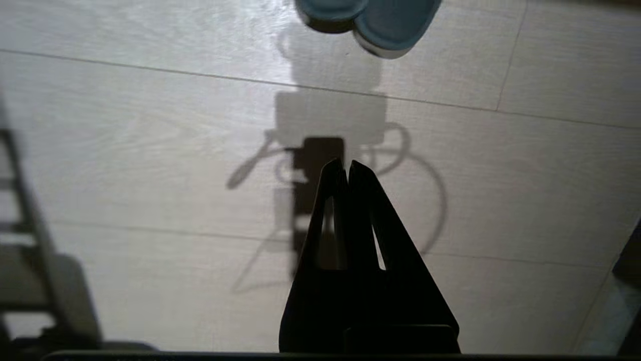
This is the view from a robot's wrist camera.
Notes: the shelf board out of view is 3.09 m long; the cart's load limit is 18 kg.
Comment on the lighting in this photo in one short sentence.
The lighting is dim and uneven, with strong shadows on the floor.
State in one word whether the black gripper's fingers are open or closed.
Closed
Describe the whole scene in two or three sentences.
A black gripper points out over a pale floor with thin seams between its planks or tiles. Shadows with cable-like loops fall across the middle of the floor, and another dark shadow lies at the left. Two dark blue-grey rounded objects sit at the top edge.
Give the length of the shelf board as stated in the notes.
3.09 m
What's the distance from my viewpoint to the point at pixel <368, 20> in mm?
308
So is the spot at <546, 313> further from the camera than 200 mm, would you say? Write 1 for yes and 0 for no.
1
